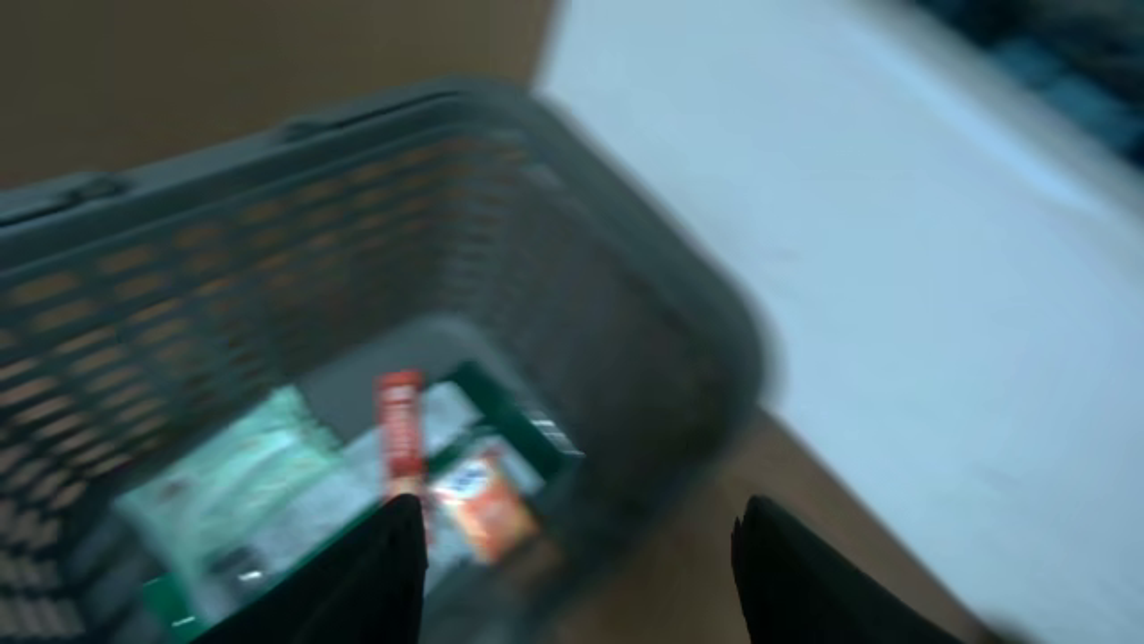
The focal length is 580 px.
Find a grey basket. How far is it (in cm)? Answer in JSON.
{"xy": [590, 269], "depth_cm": 43.4}
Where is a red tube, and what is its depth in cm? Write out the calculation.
Pixel: (397, 426)
Endpoints: (380, 435), (423, 434)
Size in the image = sqrt((423 - 380)^2 + (435 - 434)^2) = 43 px
Actual size: about 3.6 cm
Distance from the camera = focal length * actual size / size in the image = 580 * 3.6 / 43 = 48.6 cm
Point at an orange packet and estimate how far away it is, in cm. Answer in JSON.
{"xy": [483, 501], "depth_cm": 46.5}
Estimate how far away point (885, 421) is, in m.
0.586
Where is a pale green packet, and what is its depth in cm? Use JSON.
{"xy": [235, 483], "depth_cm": 43.1}
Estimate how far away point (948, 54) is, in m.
0.433
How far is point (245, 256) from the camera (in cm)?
36.9
